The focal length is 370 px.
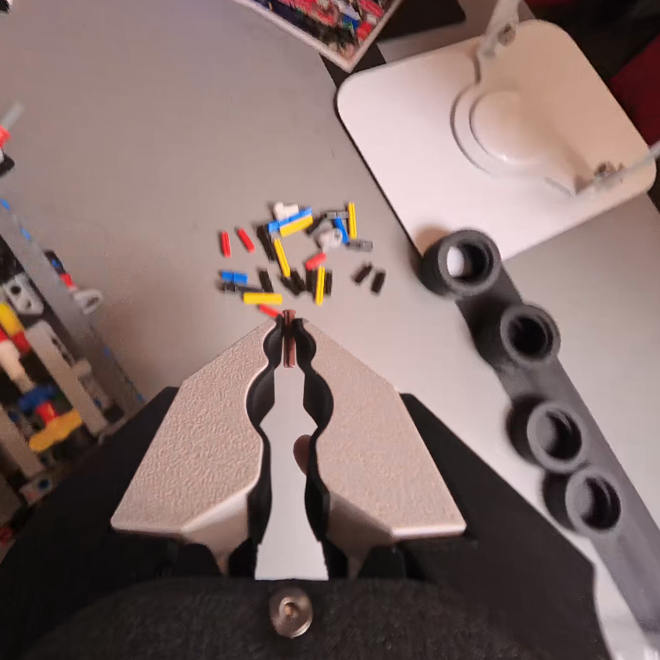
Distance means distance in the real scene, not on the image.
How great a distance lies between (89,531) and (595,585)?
0.280 meters

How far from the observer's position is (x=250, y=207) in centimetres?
24.0

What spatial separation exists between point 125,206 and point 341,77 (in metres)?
0.184

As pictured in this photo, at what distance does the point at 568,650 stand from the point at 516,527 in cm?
1.8

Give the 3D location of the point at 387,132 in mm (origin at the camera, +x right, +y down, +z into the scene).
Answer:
(38, -139, 276)

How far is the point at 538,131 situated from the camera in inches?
11.77

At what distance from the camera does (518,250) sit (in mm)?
276

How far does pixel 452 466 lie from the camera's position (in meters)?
0.076

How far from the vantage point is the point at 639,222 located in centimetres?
31.3

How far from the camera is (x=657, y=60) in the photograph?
1.329 metres

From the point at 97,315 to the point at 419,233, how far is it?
8.26 inches

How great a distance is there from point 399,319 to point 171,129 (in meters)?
0.195

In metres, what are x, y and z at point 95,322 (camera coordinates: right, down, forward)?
(-0.136, -0.004, 0.198)

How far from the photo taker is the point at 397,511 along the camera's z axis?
66 millimetres

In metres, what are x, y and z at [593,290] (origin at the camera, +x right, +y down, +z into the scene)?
(0.185, -0.027, 0.286)

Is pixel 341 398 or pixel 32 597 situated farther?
pixel 341 398

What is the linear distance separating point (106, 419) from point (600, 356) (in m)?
0.306

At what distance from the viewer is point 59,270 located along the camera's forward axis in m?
0.183

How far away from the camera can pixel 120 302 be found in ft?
0.669

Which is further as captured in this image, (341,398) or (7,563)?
(341,398)
